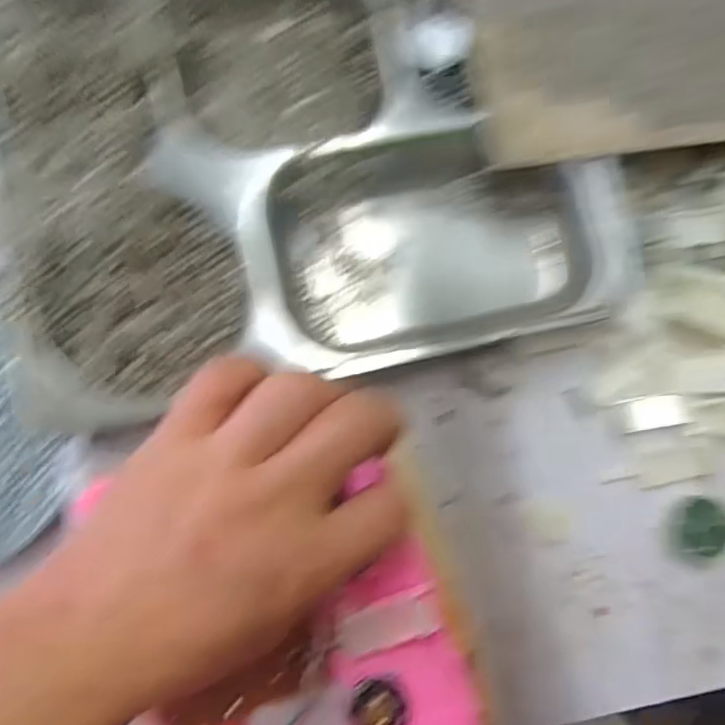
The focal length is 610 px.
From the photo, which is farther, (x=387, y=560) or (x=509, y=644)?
(x=509, y=644)

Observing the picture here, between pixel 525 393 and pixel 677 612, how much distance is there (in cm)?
14.0

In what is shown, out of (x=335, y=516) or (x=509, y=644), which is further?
(x=509, y=644)

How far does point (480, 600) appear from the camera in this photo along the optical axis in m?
0.302

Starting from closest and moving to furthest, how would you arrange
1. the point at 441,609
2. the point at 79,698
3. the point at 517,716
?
the point at 79,698 < the point at 441,609 < the point at 517,716

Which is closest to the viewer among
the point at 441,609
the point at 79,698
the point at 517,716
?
the point at 79,698

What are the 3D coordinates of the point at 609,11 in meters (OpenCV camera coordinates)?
(0.119, -0.166, 0.300)

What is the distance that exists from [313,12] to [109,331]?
7.46 inches

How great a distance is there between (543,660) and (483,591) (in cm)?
4.6

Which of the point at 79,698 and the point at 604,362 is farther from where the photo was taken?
the point at 604,362

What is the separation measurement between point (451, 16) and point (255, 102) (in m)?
0.103

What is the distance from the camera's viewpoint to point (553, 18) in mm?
303

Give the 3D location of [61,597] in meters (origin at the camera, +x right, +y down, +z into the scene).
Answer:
(-0.094, 0.074, 0.192)

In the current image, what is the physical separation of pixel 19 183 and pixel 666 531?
0.353 m

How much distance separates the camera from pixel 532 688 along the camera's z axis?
0.292m

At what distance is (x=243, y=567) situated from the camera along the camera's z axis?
185 millimetres

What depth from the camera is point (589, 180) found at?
0.969 feet

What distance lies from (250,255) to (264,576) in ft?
0.524

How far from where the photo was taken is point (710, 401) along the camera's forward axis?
306 mm

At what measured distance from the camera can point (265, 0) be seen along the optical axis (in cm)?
32.4

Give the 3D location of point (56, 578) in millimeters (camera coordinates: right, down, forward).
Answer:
(-97, 70, 197)

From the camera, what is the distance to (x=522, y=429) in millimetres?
315

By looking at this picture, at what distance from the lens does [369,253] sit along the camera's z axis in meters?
0.323
